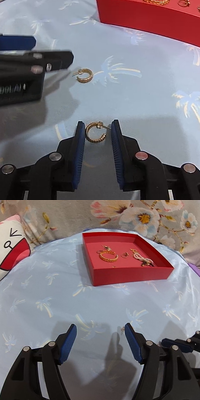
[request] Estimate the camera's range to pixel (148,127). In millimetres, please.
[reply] 128
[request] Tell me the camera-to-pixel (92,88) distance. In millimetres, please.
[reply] 155
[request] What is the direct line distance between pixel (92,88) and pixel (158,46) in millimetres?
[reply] 102
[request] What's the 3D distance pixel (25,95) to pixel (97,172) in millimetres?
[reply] 76
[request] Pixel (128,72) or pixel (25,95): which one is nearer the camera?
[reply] pixel (25,95)
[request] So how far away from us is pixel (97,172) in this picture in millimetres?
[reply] 111
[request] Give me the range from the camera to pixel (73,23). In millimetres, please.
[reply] 230
